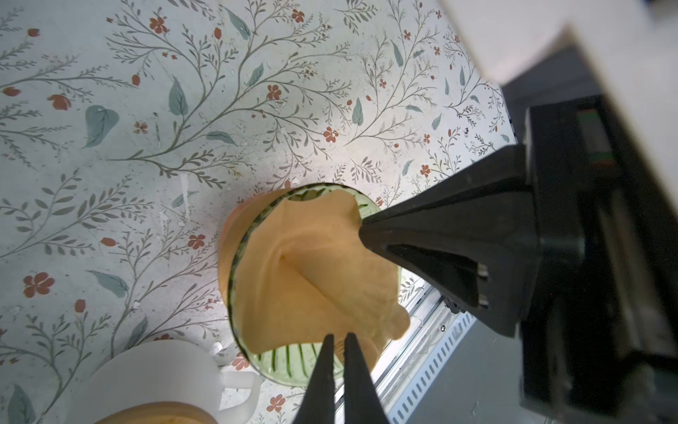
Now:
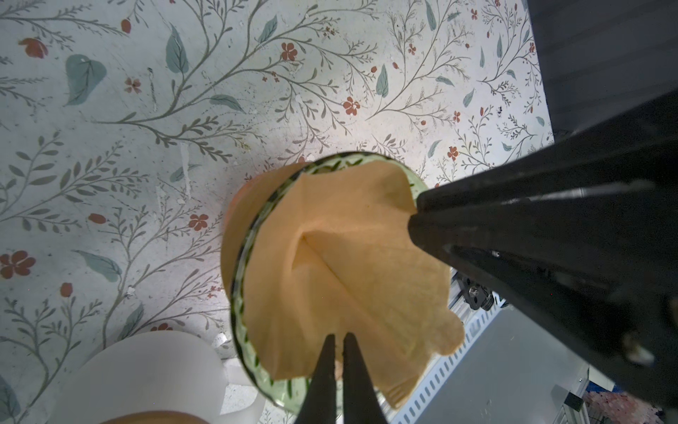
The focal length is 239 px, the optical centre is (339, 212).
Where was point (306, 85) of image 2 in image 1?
[290, 119]
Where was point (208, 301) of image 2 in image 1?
[205, 313]
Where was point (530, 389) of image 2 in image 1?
[516, 390]
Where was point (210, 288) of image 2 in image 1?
[207, 300]
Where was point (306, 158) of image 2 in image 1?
[292, 181]
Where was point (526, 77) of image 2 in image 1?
[489, 100]
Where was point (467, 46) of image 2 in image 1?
[432, 77]
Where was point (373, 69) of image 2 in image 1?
[349, 102]
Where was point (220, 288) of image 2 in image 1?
[216, 300]
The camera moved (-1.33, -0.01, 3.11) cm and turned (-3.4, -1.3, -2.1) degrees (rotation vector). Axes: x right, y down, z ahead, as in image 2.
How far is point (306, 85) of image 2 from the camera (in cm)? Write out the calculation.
Match in image 1: (290, 119)
Lens distortion: small, but non-square pixels can throw off triangulation
Estimated depth ≈ 23.0 cm
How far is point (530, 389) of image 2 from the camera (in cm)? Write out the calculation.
Match in image 1: (516, 390)
Lens distortion: small, but non-square pixels can throw off triangulation
Estimated depth ≈ 47.2 cm
